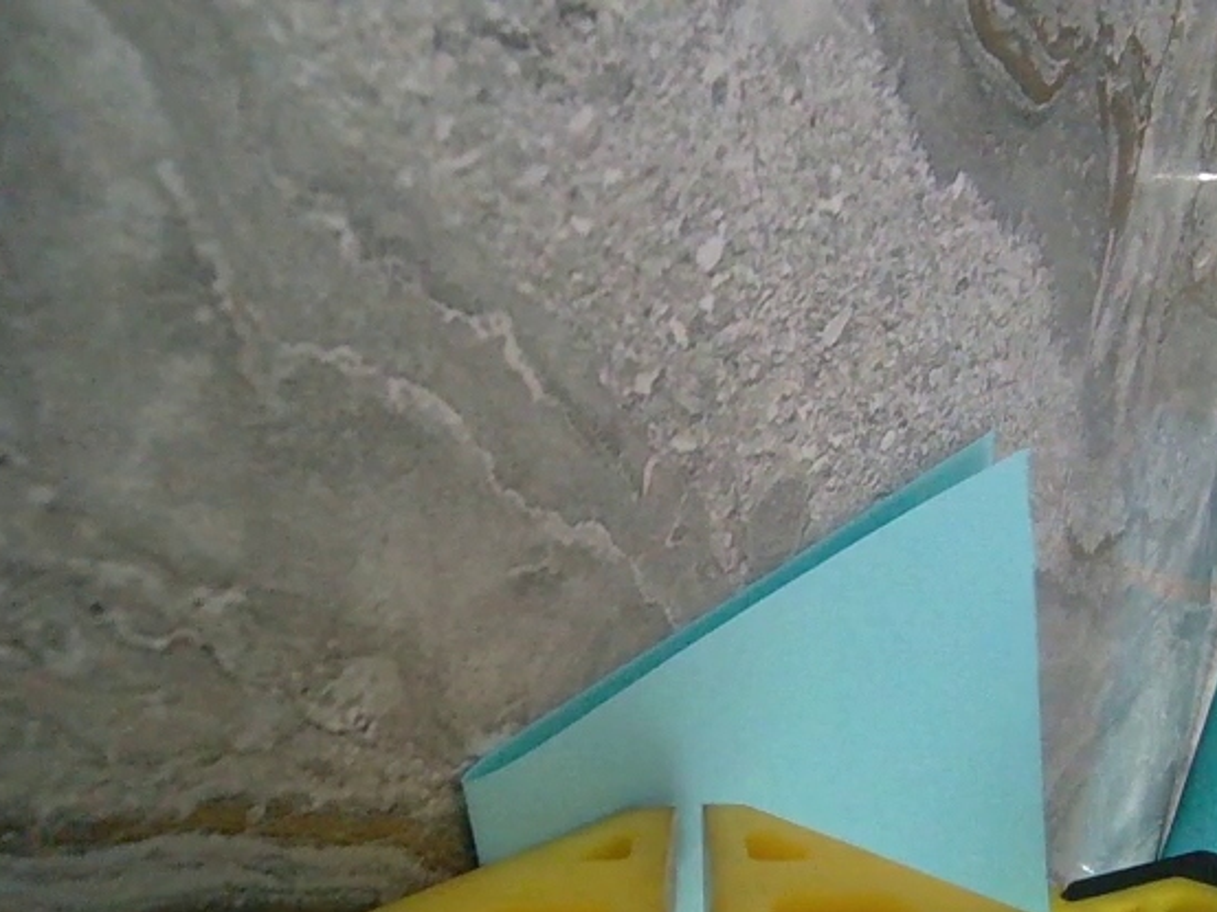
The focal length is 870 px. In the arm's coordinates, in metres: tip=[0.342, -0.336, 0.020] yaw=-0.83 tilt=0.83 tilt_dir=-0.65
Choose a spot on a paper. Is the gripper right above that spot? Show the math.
Paper: at (853, 702)
Going straight down, the gripper lands at: (659, 837)
Offset right in the image ≈ 0.036 m
Offset up in the image ≈ 0.002 m
Image right, in the arm's axes = (cos(yaw), sin(yaw)) = (cos(-0.83), sin(-0.83)) = (0.675, -0.738)
Image up, in the arm's axes = (-sin(yaw), cos(yaw)) = (0.738, 0.675)
Move = offset right × image right + offset up × image up = 0.036 × (0.675, -0.738) + 0.002 × (0.738, 0.675) = (0.026, -0.025) m
New position = tip + move = (0.342, -0.336) + (0.026, -0.025) = (0.368, -0.361) m
Distance to move = √(0.026² + (-0.025)²) = 0.036 m
Lined up (within 0.02 m)? 0.036 ≥ 0.02, so no
